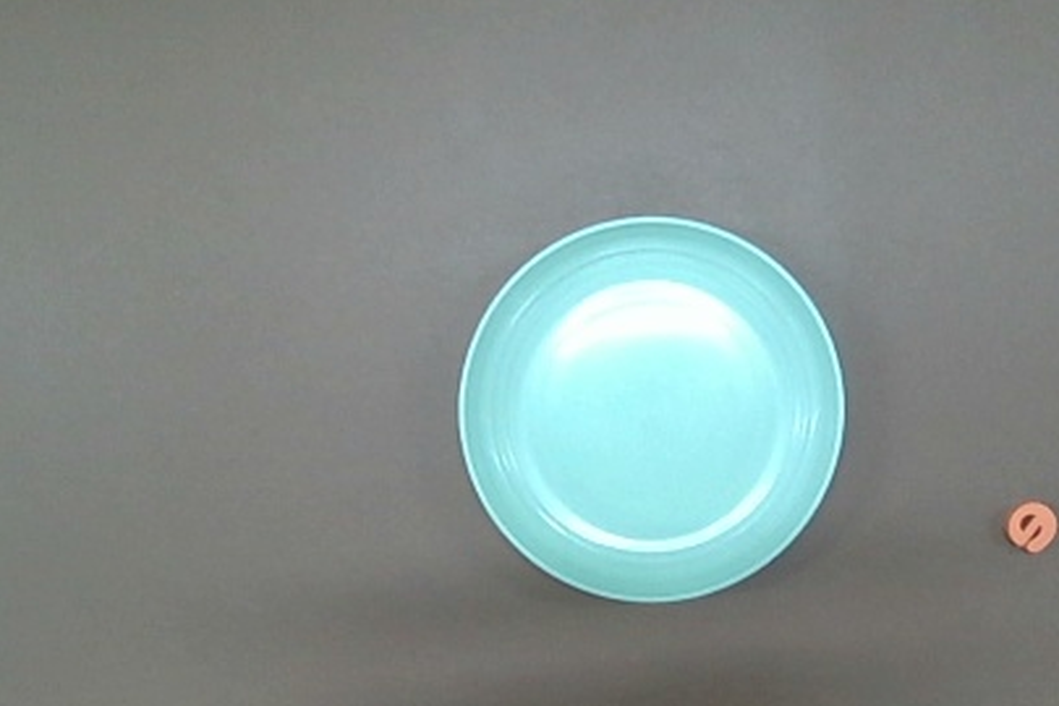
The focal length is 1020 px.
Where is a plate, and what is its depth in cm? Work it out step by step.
Pixel: (649, 380)
Edges: (461, 409), (843, 409)
Apparent size = 843 − 461 = 382 px
True size ≈ 19.6 cm
Distance from the camera = focal length × true size / apparent size = 1020 × 19.6 / 382 = 52.3 cm
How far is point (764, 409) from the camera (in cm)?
53.7
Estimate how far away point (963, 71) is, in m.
0.519
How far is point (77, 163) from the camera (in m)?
0.541
